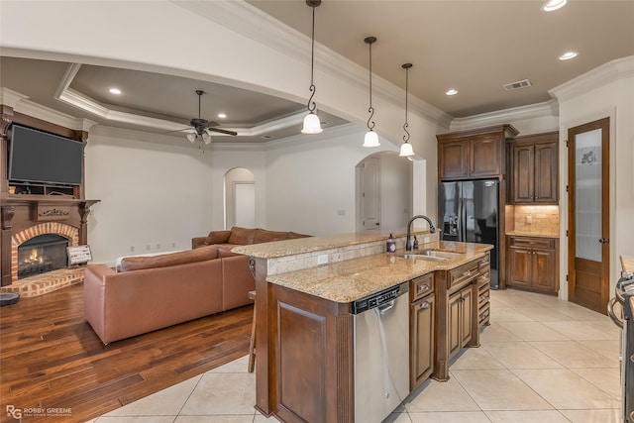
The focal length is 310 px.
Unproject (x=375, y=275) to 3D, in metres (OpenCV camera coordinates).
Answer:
(0.38, 0.42, 2.03)

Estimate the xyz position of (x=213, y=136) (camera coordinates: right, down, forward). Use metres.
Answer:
(-2.45, -1.78, 7.36)

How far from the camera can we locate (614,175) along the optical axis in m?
3.69

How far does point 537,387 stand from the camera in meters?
2.33

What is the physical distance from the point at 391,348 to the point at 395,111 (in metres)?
3.48

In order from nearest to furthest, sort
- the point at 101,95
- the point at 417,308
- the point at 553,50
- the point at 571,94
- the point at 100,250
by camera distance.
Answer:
1. the point at 417,308
2. the point at 553,50
3. the point at 571,94
4. the point at 101,95
5. the point at 100,250

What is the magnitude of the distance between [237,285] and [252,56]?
2679mm

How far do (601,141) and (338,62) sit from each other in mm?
3409

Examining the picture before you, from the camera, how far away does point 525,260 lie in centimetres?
485

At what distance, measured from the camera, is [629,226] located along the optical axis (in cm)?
360

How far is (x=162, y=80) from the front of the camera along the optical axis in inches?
173

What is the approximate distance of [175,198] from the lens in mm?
7582

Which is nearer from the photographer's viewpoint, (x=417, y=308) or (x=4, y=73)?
(x=417, y=308)

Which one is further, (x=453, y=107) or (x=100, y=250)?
(x=100, y=250)

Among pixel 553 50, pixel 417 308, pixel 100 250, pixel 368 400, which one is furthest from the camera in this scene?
pixel 100 250

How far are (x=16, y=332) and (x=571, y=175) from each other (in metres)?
6.92

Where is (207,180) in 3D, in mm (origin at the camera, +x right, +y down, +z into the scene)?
(-2867, -804, 8156)

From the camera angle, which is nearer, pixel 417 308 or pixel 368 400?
pixel 368 400

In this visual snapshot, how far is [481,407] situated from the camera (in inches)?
83.2

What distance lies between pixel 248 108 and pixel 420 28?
11.9 feet

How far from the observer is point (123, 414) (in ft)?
6.74

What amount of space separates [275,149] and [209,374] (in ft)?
20.0

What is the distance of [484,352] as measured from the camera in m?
2.89
